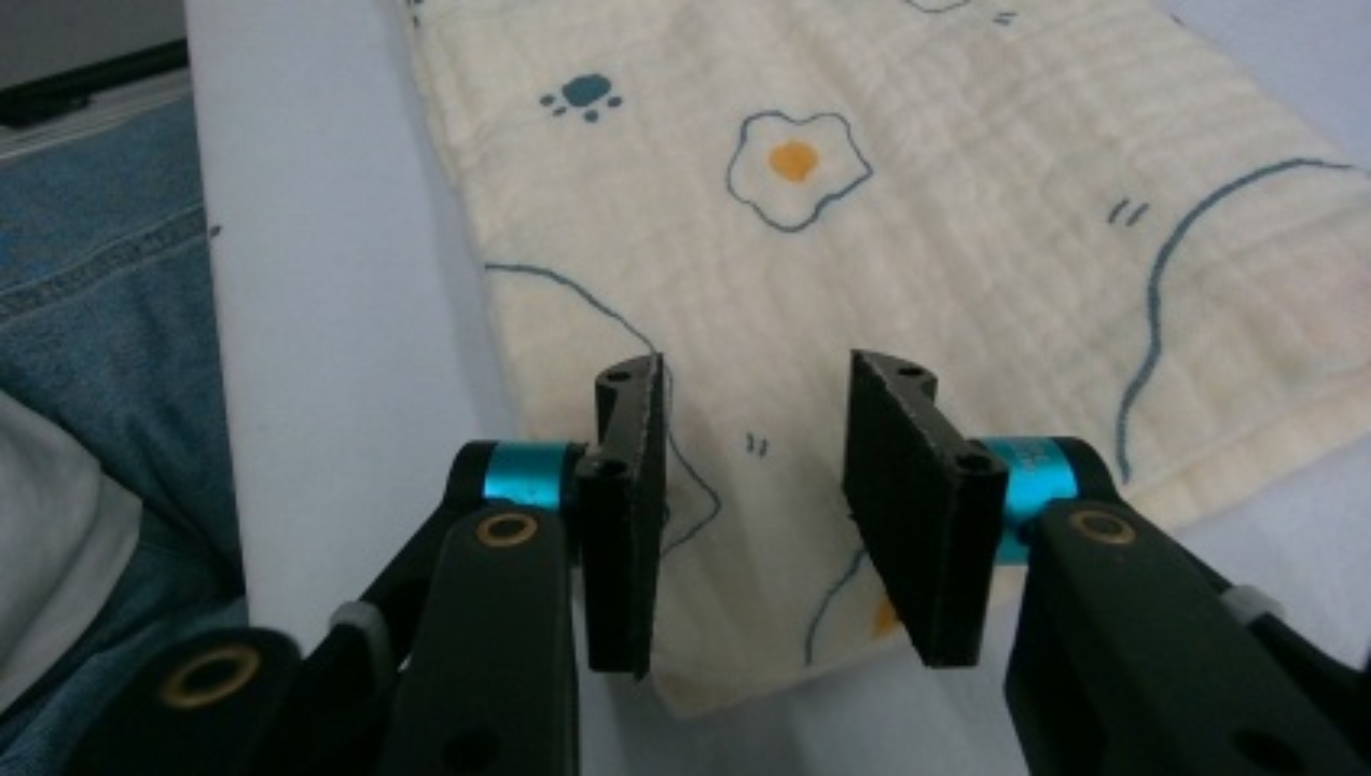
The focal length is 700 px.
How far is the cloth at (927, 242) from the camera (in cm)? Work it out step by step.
Real size ≈ 15.7 cm
Edges: (510, 372), (1300, 127)
Apparent size = √((1300 - 510)² + (372 - 127)²) = 827 px
Depth = focal length × real size / apparent size = 700 × 15.7 / 827 = 13.3 cm
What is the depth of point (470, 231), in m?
0.14
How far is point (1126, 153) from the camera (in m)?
0.13
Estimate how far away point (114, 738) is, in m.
0.05
